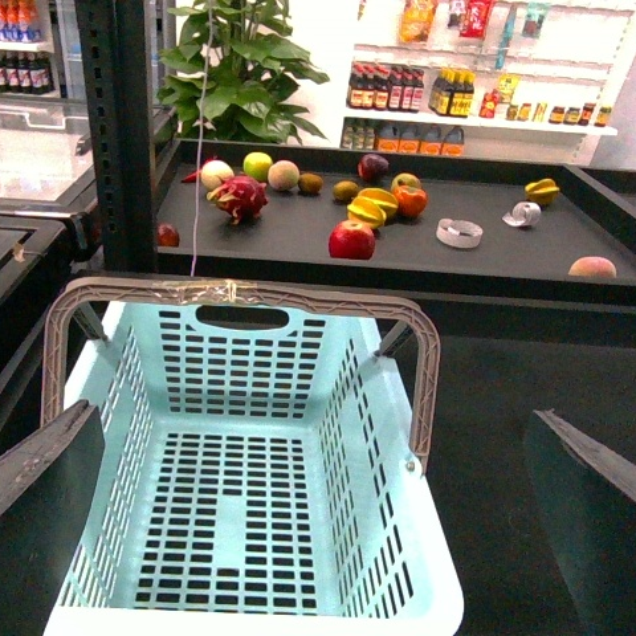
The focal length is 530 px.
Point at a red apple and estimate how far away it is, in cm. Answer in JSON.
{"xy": [350, 239], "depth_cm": 109.3}
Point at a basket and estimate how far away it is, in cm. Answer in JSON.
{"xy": [263, 489], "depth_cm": 61.9}
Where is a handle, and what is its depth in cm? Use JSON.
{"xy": [92, 288], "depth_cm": 38.8}
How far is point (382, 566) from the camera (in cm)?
41.5
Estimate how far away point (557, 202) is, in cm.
155.8
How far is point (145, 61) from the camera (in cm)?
73.6
